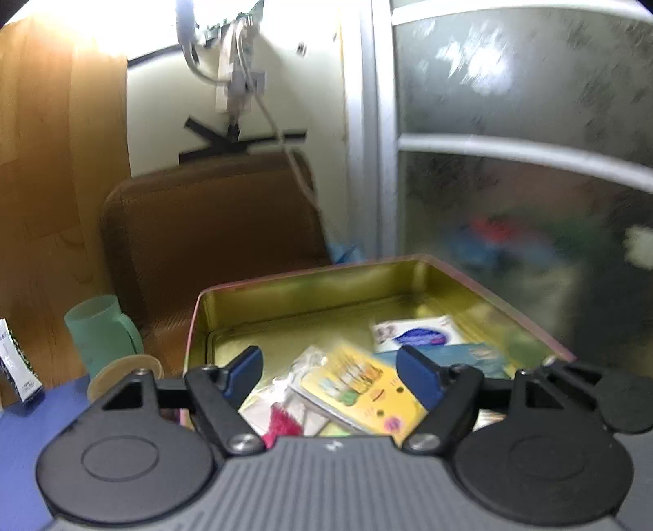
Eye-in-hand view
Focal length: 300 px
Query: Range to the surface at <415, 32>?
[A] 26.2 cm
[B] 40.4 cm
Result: [B]
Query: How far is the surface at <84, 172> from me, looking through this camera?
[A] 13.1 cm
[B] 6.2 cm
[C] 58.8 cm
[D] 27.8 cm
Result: [D]
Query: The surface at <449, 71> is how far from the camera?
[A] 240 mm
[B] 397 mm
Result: [B]
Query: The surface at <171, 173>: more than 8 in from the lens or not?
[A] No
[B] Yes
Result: [B]
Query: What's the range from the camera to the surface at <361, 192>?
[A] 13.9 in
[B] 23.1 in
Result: [B]
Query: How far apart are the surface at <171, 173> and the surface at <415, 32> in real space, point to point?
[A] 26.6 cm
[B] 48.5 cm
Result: [B]
